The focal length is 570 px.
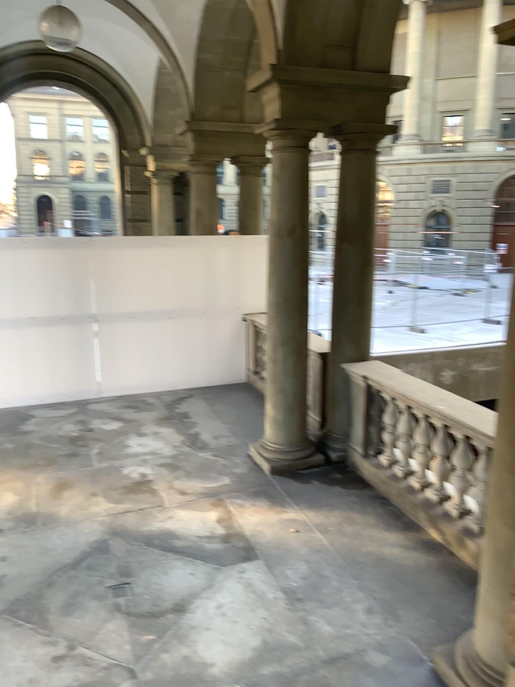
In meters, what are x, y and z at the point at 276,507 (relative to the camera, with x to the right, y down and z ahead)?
(0.16, 1.40, 4.68)

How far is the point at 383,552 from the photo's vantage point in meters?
4.05

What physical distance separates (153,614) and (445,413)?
2382 millimetres

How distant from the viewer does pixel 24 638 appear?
3217mm

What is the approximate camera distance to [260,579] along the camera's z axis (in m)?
3.76

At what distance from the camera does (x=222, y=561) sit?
156 inches

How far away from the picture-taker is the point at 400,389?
15.5ft

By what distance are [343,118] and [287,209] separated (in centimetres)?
91

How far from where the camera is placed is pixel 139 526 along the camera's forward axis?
172 inches

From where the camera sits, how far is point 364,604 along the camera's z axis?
352cm

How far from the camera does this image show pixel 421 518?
4.36 m

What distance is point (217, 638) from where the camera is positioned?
3.23m

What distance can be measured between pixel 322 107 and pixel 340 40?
541 millimetres

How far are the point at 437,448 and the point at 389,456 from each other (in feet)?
2.33

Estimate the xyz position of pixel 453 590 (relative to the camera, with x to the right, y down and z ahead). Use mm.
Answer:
(1250, 1614, 3627)

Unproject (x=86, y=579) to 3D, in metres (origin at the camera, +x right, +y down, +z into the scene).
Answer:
(-1.12, 1.60, 3.76)

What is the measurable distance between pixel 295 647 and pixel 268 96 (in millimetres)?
4140
